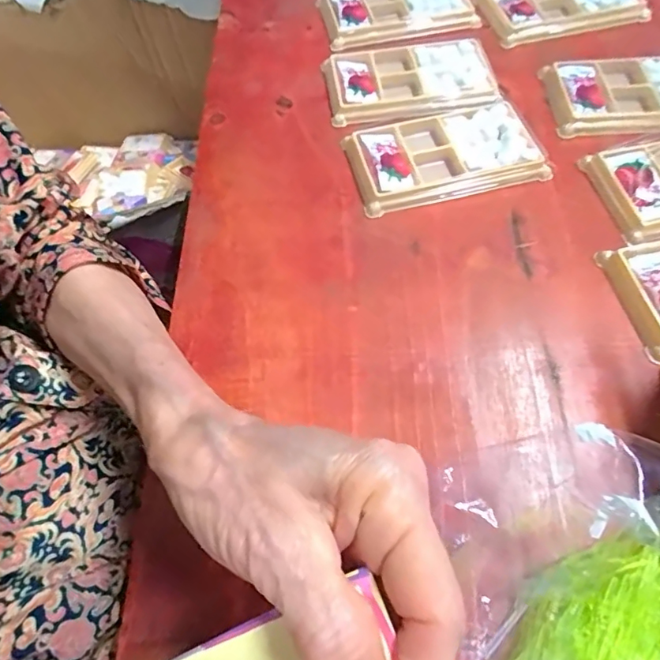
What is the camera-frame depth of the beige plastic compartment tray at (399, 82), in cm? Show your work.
Edge pixels: (327, 90), (491, 69)
Physical size across the view ≈ 13.7 cm
Size in the image = √((491 - 327)² + (90 - 69)²) = 165 px
Focal length ≈ 490 px
Depth = focal length · physical size / size in the image = 490 · 13.7 / 165 = 40.7 cm
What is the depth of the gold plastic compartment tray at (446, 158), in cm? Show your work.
Edge pixels: (353, 177), (534, 138)
Physical size across the view ≈ 13.7 cm
Size in the image = √((534 - 353)² + (177 - 138)²) = 185 px
Depth = focal length · physical size / size in the image = 490 · 13.7 / 185 = 36.3 cm
